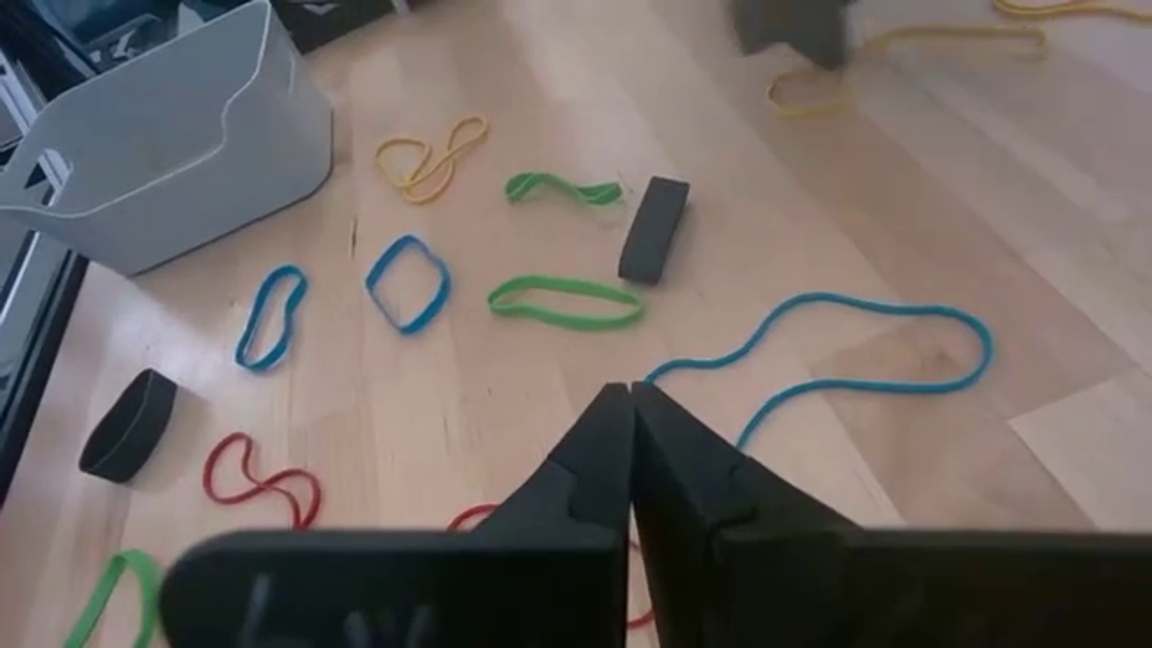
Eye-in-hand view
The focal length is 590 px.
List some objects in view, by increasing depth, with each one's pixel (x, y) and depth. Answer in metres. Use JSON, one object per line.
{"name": "green rubber band", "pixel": [148, 573], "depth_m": 0.271}
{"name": "black rubber band", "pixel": [650, 238], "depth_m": 0.276}
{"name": "green rubber band", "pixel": [499, 306], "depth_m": 0.296}
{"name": "black rubber band", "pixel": [134, 427], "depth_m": 0.304}
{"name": "yellow rubber band", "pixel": [888, 38], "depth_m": 0.322}
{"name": "green rubber band", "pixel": [517, 188], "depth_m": 0.342}
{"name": "yellow rubber band", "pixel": [425, 168], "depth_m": 0.385}
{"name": "gray plastic bin", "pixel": [198, 137], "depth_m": 0.477}

